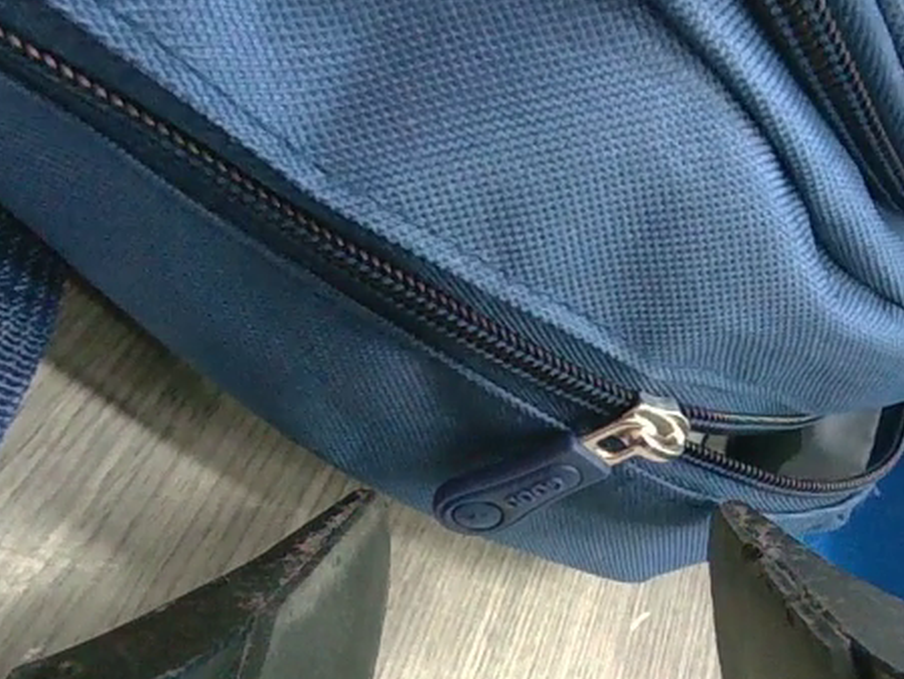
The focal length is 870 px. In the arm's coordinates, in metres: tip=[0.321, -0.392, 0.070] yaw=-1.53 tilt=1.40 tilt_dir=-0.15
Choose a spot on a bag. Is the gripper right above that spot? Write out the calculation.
Bag: at (534, 190)
Where the gripper would land: (546, 513)
Error right in the image ≈ -0.047 m
Error up in the image ≈ 0.017 m
Image right, in the arm's axes = (cos(yaw), sin(yaw)) = (cos(-1.53), sin(-1.53)) = (0.041, -0.999)
Image up, in the arm's axes = (-sin(yaw), cos(yaw)) = (0.999, 0.041)
Move = error right · image right + error up · image up = -0.047 · (0.041, -0.999) + 0.017 · (0.999, 0.041) = (0.015, 0.048) m
New position = tip + move = (0.321, -0.392) + (0.015, 0.048) = (0.336, -0.344) m
Length of the move = √(0.015² + 0.048²) = 0.050 m
Lined up (within 0.02 m)? 0.050 ≥ 0.02, so no
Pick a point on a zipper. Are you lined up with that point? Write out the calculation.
Zipper: at (635, 438)
Where the gripper would land: (546, 513)
Error right in the image ≈ -0.010 m (as if seen from straight overhead; perspective puts the point's pixel right of the landing spot)
Error up in the image ≈ 0.002 m
Image right, in the arm's axes = (cos(yaw), sin(yaw)) = (cos(-1.53), sin(-1.53)) = (0.041, -0.999)
Image up, in the arm's axes = (-sin(yaw), cos(yaw)) = (0.999, 0.041)
Move = error right · image right + error up · image up = -0.010 · (0.041, -0.999) + 0.002 · (0.999, 0.041) = (0.002, 0.010) m
New position = tip + move = (0.321, -0.392) + (0.002, 0.010) = (0.323, -0.382) m
Length of the move = √(0.002² + 0.010²) = 0.010 m
Lined up (within 0.02 m)? 0.010 < 0.02, so yes
